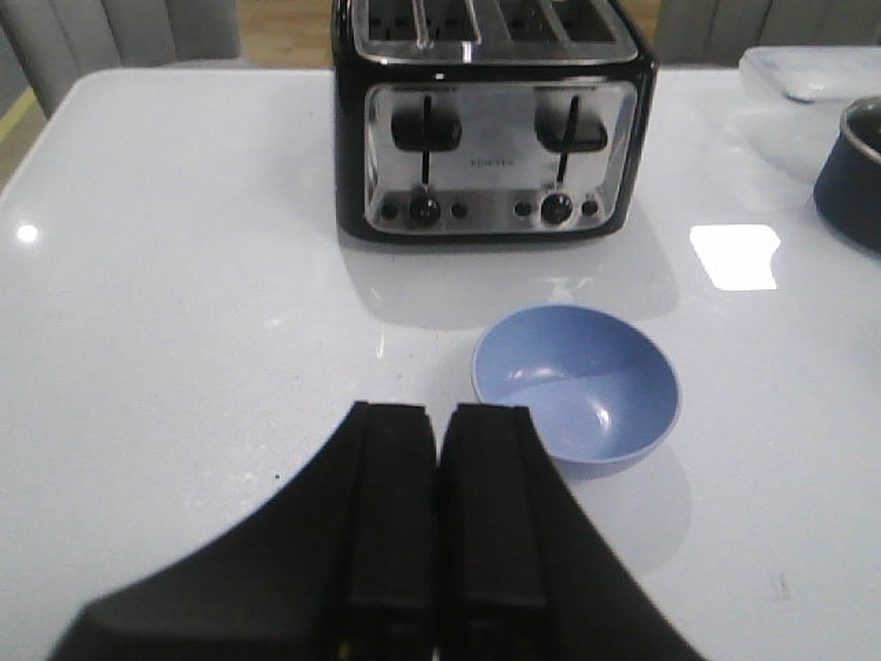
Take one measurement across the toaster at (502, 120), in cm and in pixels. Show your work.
True size ~ 24.7 cm
Edges: (336, 120), (646, 120)
Size in the image = 646 - 336 = 310 px
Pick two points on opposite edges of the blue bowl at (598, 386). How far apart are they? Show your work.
True size ~ 13.1 cm
Edges: (501, 321), (658, 441)
Size in the image = sqrt((658 - 501)**2 + (441 - 321)**2) = 198 px
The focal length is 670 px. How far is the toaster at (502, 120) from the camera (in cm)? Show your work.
Depth = focal length * true size / size in the image = 670 * 24.7 / 310 = 53.4 cm
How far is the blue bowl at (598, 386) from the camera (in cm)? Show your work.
Depth = focal length * true size / size in the image = 670 * 13.1 / 198 = 44.3 cm
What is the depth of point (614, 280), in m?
0.594
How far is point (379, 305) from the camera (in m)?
0.559
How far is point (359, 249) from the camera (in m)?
0.609
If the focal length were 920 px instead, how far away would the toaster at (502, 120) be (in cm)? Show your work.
Depth = focal length * true size / size in the image = 920 * 24.7 / 310 = 73.3 cm
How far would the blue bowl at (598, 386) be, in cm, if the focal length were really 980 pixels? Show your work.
Depth = focal length * true size / size in the image = 980 * 13.1 / 198 = 64.8 cm
